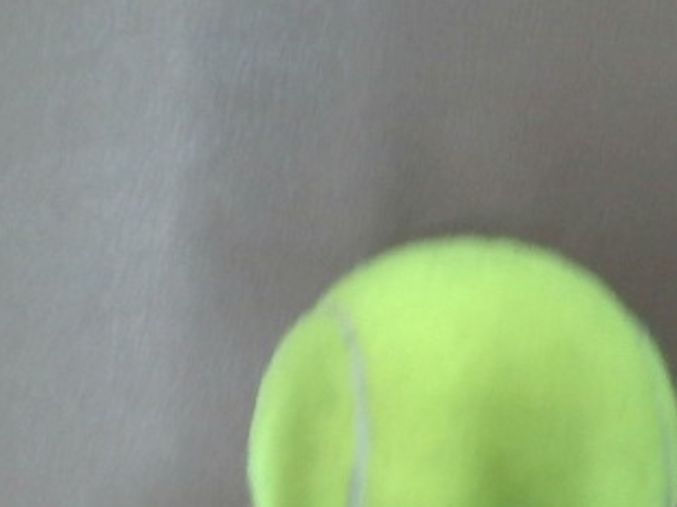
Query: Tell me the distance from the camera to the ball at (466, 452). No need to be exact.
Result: Roughly 113 mm.
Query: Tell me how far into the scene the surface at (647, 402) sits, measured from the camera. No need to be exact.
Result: Roughly 117 mm.
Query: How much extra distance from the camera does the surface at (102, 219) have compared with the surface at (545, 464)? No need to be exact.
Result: Roughly 25 mm.
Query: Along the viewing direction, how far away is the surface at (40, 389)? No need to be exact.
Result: Roughly 140 mm.
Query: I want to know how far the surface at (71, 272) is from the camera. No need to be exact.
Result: Roughly 139 mm.
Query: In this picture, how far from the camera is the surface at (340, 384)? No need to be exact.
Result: Roughly 118 mm.
